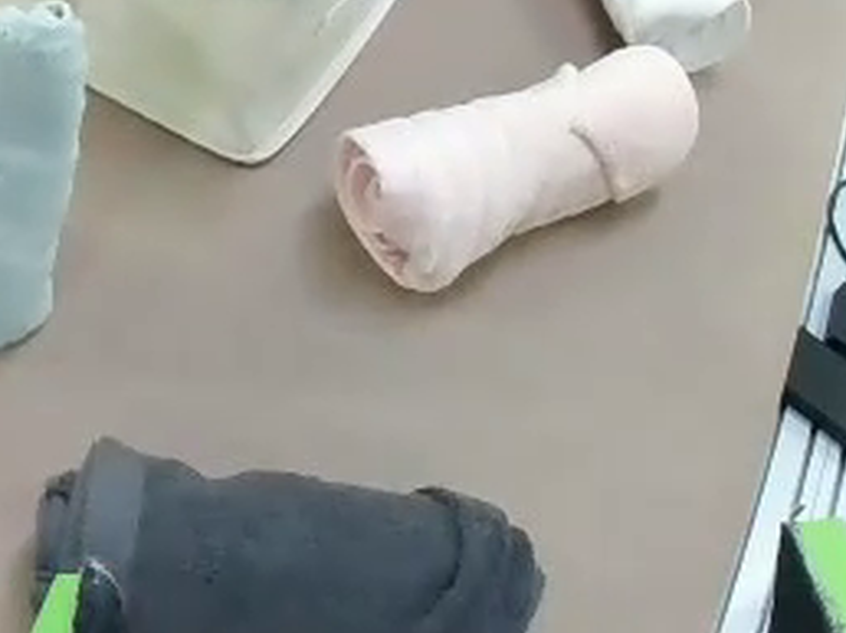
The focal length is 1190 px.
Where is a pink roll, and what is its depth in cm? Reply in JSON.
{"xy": [437, 185], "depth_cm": 57.4}
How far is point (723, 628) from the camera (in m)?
0.715
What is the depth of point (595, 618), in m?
0.545
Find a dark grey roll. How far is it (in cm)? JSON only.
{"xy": [254, 565], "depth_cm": 44.3}
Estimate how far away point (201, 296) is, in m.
0.595
